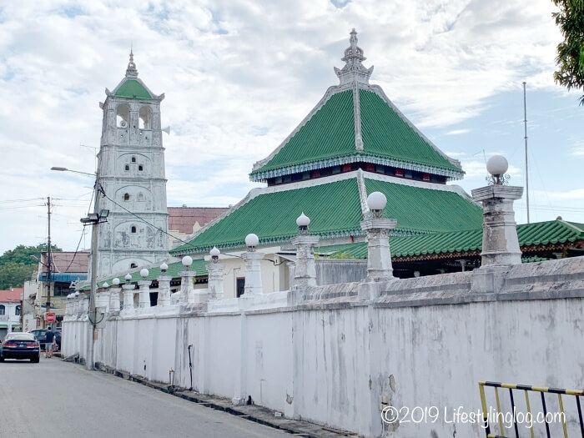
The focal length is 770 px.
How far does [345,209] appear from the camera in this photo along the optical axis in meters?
31.5

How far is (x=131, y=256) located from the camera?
2965 inches

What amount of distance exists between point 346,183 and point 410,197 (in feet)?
9.55

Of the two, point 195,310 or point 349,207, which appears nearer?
point 195,310

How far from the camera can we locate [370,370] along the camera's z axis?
515 inches

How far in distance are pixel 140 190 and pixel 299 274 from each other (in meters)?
61.1

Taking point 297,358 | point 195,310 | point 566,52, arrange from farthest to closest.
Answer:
point 195,310
point 297,358
point 566,52

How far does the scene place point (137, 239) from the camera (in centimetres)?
7581

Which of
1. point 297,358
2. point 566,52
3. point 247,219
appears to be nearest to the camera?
point 566,52

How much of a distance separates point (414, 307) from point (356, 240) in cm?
1780

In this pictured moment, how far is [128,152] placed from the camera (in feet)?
246

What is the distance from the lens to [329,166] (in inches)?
1371

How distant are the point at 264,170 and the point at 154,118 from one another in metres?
41.4

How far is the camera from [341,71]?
39594 millimetres

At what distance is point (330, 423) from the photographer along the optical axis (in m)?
14.6

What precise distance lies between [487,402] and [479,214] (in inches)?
1041

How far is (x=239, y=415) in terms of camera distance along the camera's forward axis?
57.7 ft

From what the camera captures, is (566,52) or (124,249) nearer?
(566,52)

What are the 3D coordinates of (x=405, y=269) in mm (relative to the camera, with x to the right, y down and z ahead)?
(3390, 1526, 23078)

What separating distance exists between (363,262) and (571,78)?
9204mm

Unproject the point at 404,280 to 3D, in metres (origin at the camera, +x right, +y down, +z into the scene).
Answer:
(1.84, 1.01, 12.59)

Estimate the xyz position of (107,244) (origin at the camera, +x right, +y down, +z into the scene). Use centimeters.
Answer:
(-1786, 250, 7438)

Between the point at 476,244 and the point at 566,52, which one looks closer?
the point at 566,52
